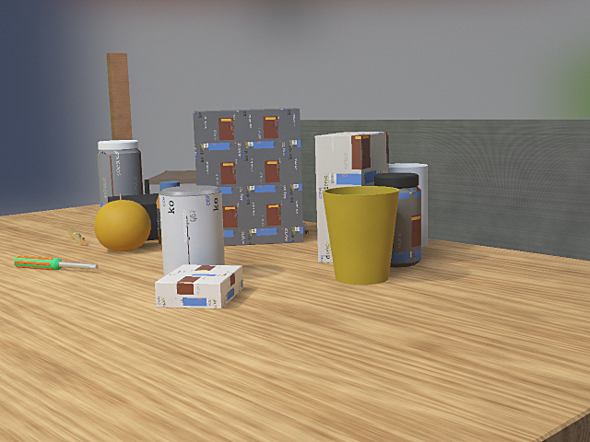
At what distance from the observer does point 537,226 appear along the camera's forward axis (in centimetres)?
134.3

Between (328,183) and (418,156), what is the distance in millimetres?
577

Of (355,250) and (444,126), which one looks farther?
(444,126)

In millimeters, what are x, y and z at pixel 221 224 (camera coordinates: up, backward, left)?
(-4, -920, 87)

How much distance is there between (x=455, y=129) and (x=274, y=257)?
56.1 centimetres

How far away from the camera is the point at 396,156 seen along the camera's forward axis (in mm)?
1560

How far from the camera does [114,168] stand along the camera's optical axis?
4.325 ft

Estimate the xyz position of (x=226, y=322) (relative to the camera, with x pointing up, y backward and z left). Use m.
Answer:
(-0.098, -0.745, 0.066)

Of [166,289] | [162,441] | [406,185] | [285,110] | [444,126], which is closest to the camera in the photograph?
[162,441]

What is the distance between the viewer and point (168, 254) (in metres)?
0.907

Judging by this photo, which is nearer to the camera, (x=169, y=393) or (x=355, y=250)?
(x=169, y=393)

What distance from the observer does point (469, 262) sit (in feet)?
3.209

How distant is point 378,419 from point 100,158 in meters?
0.935

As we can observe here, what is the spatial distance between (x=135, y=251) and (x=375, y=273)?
40.3cm

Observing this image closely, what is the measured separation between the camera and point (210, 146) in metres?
1.116

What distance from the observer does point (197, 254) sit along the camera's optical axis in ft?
2.942

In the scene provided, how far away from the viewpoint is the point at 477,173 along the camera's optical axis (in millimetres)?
1422
